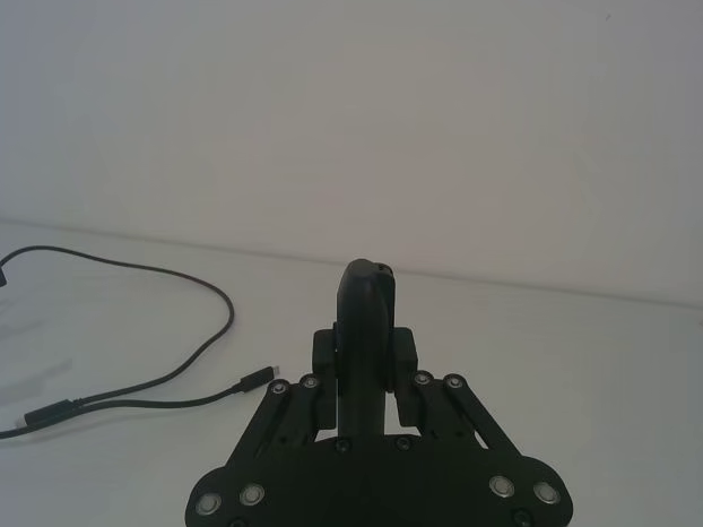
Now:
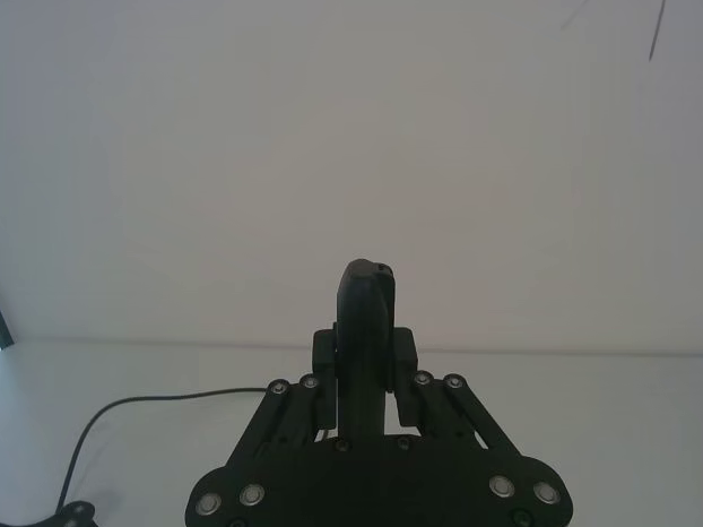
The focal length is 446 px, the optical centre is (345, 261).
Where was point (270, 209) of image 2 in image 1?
[215, 90]
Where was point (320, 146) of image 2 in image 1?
[276, 24]
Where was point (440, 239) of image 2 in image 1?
[389, 147]
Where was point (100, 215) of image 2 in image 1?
[16, 68]
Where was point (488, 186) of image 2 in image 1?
[446, 96]
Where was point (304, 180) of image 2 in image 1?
[255, 61]
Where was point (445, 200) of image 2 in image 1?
[401, 106]
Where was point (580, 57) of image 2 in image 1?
out of view
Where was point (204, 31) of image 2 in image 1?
out of view
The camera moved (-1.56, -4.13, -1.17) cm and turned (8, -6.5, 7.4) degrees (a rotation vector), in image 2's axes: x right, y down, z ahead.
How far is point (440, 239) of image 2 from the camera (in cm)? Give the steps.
Same point in image 1: (389, 147)
Lens distortion: small
Without the rotation = (389, 147) rotated by (-8, 6.5, -7.4) degrees = (428, 202)
Shift in y = 202 - 239 = -37 px
Pixels from centre = 202 - 261 = -59 px
Depth = (focal length · move down - pixels from centre · move ahead) / shift = (446 · (-4.13) - (-59) · (-1.17)) / (-37) = (-1841.98 - 69.03) / (-37) = -1911.01 / (-37) = 51.6 cm
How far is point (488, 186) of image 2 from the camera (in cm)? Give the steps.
Same point in image 1: (446, 96)
Lens distortion: small
Without the rotation = (446, 96) rotated by (-8, 6.5, -7.4) degrees = (477, 145)
Shift in y = 145 - 186 = -41 px
Pixels from centre = 145 - 261 = -116 px
Depth = (focal length · move down - pixels from centre · move ahead) / shift = (446 · (-4.13) - (-116) · (-1.17)) / (-41) = (-1841.98 - 135.72) / (-41) = -1977.7 / (-41) = 48.2 cm
